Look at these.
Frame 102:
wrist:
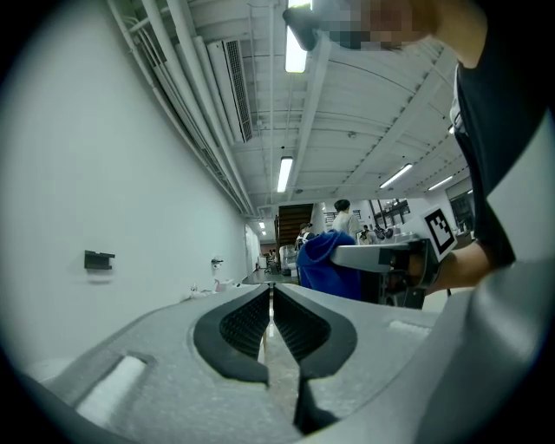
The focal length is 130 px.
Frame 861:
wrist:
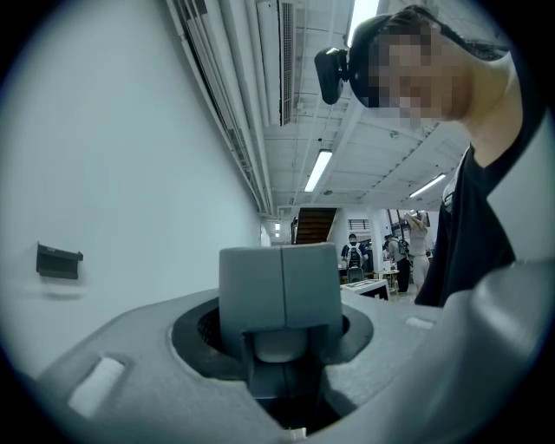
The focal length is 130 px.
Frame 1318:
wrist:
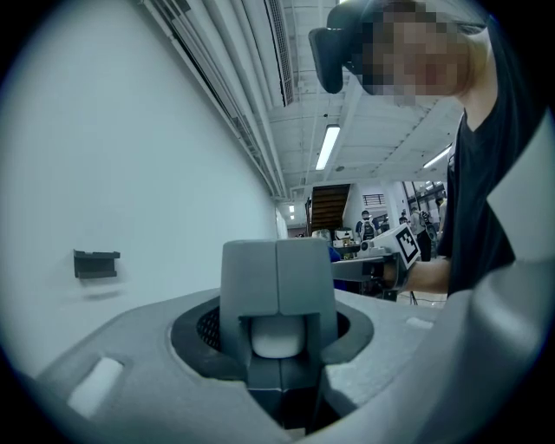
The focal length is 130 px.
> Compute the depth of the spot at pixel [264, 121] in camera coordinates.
I'd estimate 137 cm.
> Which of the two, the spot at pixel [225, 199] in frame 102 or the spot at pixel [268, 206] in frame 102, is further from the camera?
the spot at pixel [268, 206] in frame 102
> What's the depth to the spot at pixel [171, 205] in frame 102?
About 118 cm.
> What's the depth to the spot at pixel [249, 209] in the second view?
303 cm from the camera.
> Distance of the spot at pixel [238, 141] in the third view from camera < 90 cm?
No.
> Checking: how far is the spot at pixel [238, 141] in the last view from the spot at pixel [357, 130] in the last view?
Around 210 cm, point to point.
